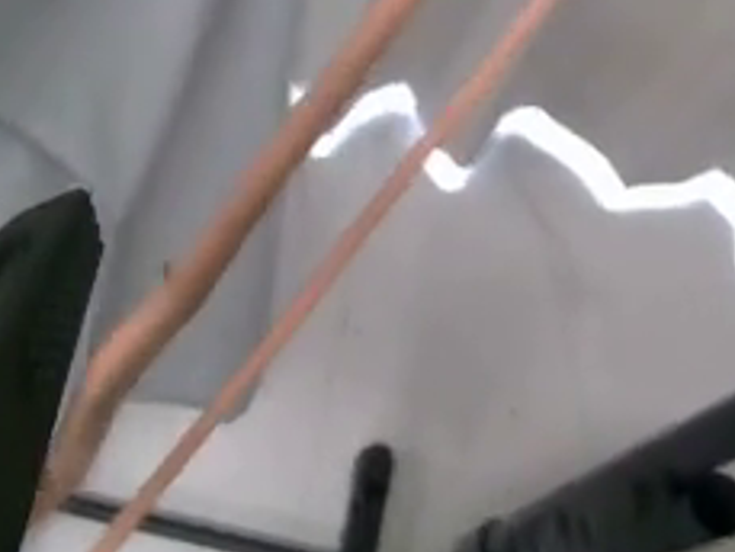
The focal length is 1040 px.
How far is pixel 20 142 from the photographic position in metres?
0.345

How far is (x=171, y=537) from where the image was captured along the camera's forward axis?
1057 mm

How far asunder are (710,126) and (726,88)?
0.279 ft

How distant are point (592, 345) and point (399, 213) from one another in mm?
284

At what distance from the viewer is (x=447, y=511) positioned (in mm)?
1125

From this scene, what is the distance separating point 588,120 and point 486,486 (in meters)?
0.454

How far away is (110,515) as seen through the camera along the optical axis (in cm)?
105.1

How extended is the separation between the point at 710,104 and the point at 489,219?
0.298 meters

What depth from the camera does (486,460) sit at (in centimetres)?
115.6

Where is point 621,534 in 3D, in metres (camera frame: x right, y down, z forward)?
(0.109, 0.110, 0.438)

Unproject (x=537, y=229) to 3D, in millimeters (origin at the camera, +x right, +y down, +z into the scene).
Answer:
(217, -60, 1294)

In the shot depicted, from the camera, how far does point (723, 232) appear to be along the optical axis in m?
1.364

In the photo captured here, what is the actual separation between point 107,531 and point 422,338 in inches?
15.79

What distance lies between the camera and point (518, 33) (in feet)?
3.460

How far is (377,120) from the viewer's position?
1.264 m

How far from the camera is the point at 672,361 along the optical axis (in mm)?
1271

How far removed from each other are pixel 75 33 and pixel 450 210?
3.172 feet

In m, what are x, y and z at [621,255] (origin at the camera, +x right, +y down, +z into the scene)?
(0.327, -0.028, 1.310)
